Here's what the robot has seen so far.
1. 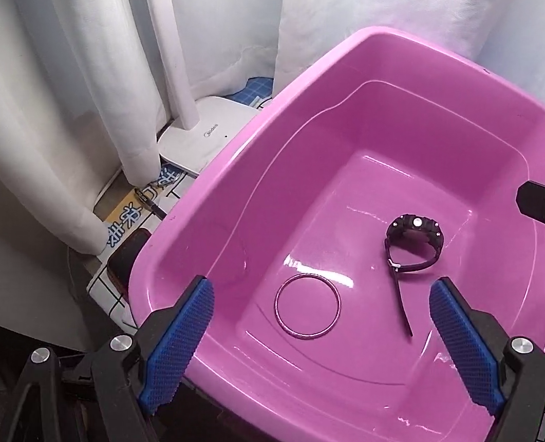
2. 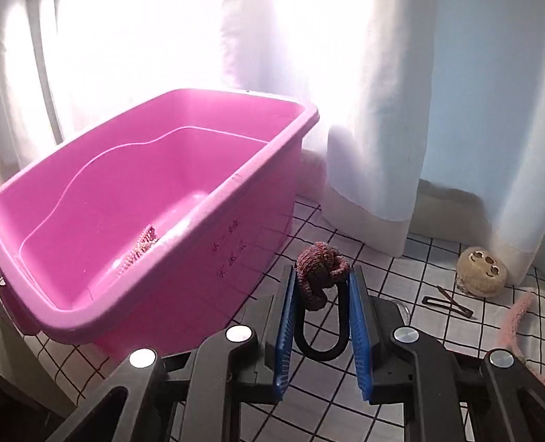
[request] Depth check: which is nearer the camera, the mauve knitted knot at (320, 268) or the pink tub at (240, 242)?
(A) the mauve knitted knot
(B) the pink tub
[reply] (A) the mauve knitted knot
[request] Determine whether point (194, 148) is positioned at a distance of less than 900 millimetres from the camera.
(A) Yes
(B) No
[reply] (A) Yes
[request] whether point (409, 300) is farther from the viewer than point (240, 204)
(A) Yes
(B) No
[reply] (A) Yes
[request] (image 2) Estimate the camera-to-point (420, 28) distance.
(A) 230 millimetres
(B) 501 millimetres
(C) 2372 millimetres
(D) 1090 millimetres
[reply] (A) 230 millimetres
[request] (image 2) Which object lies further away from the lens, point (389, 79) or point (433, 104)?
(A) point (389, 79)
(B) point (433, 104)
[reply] (B) point (433, 104)
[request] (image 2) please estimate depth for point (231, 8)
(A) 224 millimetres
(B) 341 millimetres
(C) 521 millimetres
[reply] (B) 341 millimetres
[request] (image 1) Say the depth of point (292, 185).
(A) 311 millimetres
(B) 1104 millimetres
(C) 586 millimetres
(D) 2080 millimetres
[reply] (A) 311 millimetres
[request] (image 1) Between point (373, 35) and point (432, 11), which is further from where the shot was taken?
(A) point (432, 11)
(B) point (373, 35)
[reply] (B) point (373, 35)
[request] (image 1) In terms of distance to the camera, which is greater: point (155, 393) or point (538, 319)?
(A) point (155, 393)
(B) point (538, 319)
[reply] (B) point (538, 319)
